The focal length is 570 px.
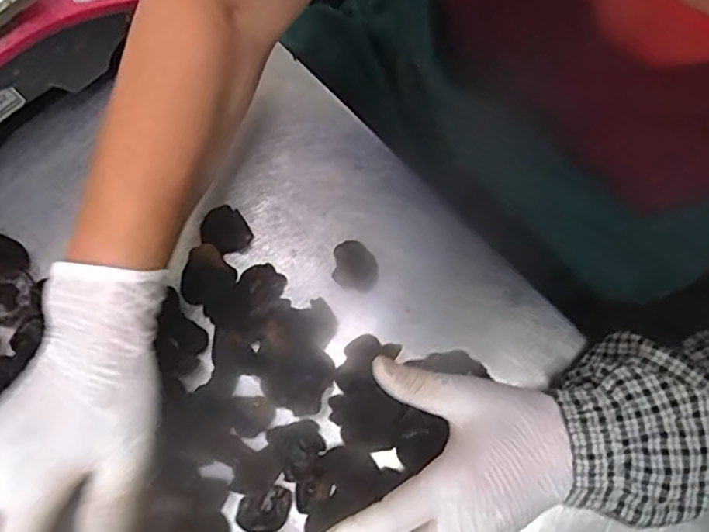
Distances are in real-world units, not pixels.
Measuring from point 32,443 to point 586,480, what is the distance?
0.876 feet

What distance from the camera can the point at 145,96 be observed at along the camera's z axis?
0.948 ft

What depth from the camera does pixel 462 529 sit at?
0.898 feet

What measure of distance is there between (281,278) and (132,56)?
6.19 inches

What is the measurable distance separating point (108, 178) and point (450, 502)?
0.762 feet

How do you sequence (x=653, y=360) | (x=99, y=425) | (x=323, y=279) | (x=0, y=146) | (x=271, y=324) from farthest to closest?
(x=0, y=146), (x=323, y=279), (x=271, y=324), (x=653, y=360), (x=99, y=425)

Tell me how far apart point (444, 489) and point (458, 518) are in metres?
0.015

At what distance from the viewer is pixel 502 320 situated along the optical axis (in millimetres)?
364

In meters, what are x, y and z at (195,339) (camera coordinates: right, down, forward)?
(-0.102, 0.047, 0.363)

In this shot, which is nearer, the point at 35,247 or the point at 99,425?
the point at 99,425

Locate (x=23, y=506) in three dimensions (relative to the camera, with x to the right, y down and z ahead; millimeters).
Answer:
(-152, 111, 260)

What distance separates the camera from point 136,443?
271 millimetres

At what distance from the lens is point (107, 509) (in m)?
0.269

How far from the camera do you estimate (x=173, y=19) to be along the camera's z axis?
0.945 feet

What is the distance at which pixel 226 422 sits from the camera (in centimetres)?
35.1

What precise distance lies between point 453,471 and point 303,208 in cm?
19.8

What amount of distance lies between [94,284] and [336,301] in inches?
5.84

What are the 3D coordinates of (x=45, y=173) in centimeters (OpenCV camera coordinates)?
(-22.5, -6.7, 41.2)

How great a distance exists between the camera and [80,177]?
1.355 feet

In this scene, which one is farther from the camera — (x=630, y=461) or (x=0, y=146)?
(x=0, y=146)

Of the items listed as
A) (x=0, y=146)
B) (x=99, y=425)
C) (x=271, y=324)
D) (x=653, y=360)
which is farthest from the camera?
(x=0, y=146)

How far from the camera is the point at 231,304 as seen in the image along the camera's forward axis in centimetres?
36.9

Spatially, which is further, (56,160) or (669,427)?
(56,160)
